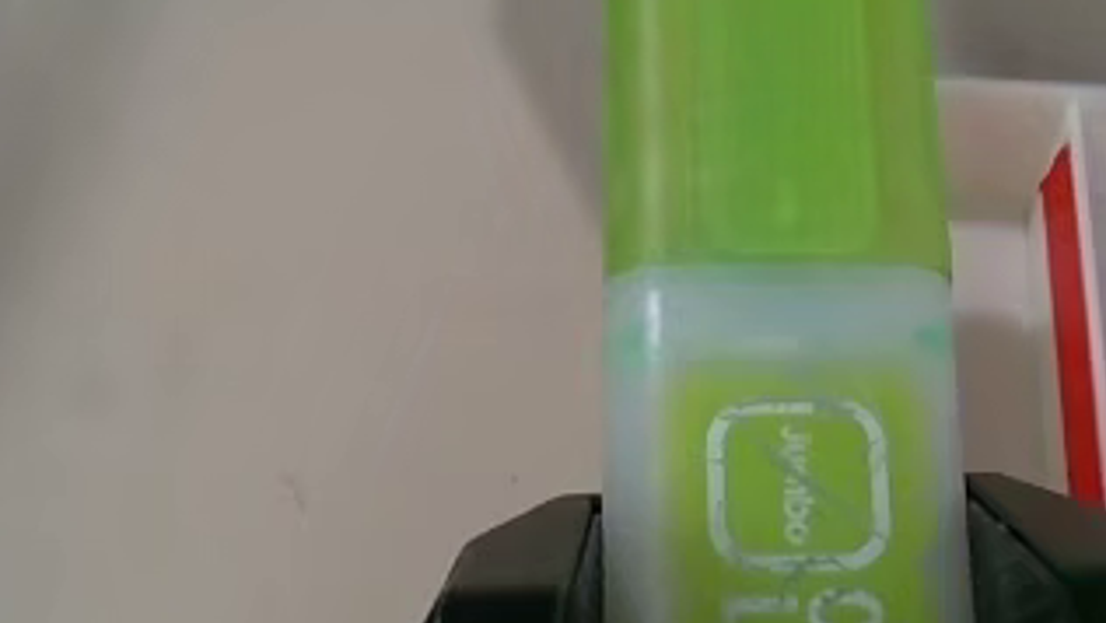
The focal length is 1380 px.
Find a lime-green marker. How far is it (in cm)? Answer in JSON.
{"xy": [775, 278], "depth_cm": 9.4}
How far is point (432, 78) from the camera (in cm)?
16.7
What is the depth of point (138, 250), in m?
0.16
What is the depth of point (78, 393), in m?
0.15
